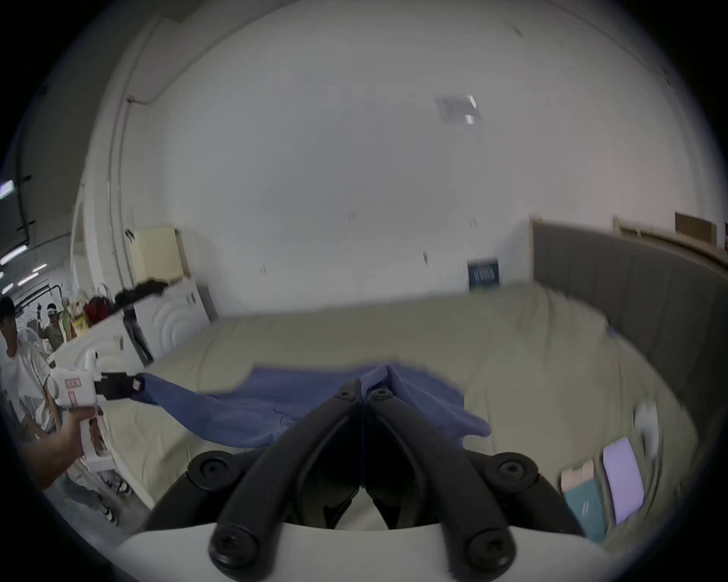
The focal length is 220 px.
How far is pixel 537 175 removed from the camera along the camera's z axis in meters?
0.794

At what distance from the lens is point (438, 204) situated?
99.2 cm

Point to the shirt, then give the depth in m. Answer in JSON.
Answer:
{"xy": [276, 401], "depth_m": 0.477}

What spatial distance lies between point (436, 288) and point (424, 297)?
0.277 feet

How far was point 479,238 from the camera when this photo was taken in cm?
99.9

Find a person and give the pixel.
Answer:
(20, 377)

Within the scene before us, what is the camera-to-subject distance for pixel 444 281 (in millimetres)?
1110

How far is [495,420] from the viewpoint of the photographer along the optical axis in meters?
0.315

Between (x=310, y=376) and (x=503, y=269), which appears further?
(x=503, y=269)

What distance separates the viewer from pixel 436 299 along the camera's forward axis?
0.951 metres

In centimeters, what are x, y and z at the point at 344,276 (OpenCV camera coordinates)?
(-11.4, -8.7, 121.6)

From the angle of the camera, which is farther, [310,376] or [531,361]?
[310,376]

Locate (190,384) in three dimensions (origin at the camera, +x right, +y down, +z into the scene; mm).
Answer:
(-645, 347, 581)

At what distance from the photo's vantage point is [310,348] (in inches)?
29.31

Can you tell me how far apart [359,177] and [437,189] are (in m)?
0.409

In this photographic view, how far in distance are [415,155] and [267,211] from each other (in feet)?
2.982

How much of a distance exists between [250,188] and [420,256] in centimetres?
113.0

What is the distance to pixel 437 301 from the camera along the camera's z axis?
92.2cm

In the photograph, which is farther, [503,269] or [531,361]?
[503,269]
